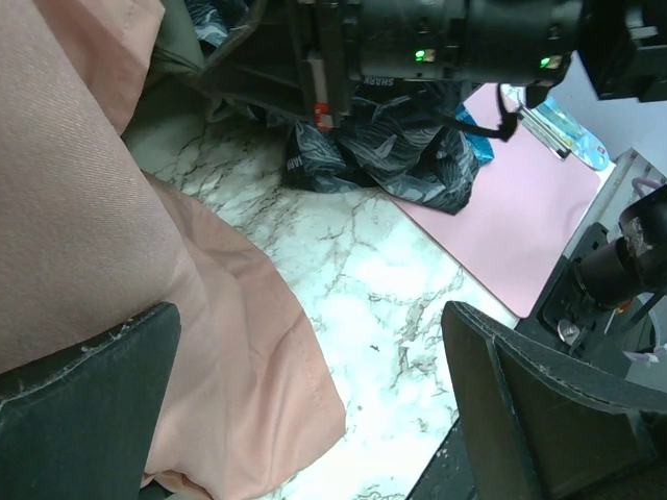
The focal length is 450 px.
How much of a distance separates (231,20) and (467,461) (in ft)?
1.323

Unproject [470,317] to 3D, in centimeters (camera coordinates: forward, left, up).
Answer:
(12.4, -3.8, -1.9)

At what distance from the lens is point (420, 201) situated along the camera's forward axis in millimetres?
477

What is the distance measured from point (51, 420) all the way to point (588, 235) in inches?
23.86

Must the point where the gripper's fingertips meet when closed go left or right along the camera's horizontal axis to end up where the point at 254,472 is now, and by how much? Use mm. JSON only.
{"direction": "left", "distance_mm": 46}

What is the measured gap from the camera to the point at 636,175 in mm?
674

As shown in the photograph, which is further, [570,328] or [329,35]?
[570,328]

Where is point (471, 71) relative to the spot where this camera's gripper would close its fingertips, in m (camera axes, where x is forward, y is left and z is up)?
(0.074, -0.075, 0.109)

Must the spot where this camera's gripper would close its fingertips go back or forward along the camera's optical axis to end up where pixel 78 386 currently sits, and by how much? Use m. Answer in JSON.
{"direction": "back", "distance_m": 0.061}

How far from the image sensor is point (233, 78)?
0.910 ft

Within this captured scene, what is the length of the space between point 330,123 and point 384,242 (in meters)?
0.202

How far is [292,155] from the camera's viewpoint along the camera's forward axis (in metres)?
0.418

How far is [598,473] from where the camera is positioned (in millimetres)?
64

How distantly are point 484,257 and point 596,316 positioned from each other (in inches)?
5.73

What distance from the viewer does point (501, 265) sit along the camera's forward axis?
485mm

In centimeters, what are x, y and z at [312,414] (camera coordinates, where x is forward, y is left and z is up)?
(33.6, 1.6, -12.3)

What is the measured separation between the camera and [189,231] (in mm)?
367

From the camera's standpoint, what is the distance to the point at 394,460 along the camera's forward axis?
34.9cm

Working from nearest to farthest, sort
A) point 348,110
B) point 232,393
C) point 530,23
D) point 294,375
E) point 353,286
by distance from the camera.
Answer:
point 530,23 < point 348,110 < point 232,393 < point 294,375 < point 353,286

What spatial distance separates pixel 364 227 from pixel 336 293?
0.080m

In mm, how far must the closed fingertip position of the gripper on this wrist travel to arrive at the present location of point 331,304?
247

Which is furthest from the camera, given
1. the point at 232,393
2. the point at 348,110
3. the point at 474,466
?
the point at 232,393

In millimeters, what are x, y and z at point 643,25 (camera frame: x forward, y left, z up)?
(195, -135, 98)

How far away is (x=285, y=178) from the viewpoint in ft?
1.420

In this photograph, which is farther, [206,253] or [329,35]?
[206,253]

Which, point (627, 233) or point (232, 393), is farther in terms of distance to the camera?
point (627, 233)

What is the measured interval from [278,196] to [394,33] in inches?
9.16
